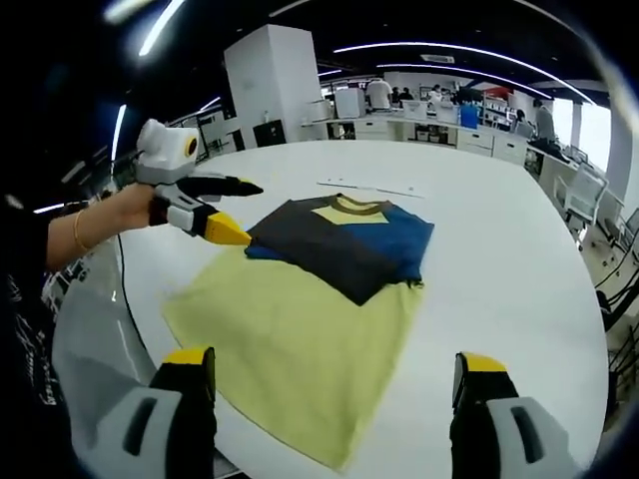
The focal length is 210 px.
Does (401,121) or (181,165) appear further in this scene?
(401,121)

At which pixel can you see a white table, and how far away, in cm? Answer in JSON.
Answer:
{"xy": [499, 259], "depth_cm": 26.4}

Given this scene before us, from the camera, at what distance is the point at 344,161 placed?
71.1 centimetres

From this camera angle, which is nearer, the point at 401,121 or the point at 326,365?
the point at 326,365

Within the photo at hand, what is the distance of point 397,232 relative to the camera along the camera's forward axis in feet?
1.129

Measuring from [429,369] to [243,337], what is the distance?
219 millimetres

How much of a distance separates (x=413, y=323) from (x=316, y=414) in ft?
0.475

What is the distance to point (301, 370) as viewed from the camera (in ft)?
0.644

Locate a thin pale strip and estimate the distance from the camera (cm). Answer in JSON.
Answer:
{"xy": [370, 189], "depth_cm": 49.8}

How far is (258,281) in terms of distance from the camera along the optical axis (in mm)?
307

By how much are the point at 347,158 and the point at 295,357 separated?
72.1 cm

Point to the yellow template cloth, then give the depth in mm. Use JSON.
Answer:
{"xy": [300, 349], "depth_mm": 216}

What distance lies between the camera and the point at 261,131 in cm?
235.9

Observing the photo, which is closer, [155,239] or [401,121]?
[155,239]

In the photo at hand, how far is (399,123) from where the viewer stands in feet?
7.382

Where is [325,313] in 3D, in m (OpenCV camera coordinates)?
(-0.006, 0.071, 0.249)

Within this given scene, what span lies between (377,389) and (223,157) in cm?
183.3

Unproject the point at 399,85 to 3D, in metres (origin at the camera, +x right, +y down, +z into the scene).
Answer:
(2.006, -4.983, 4.418)

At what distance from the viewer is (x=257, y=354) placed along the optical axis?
0.215 m

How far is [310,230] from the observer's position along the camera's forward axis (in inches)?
15.05
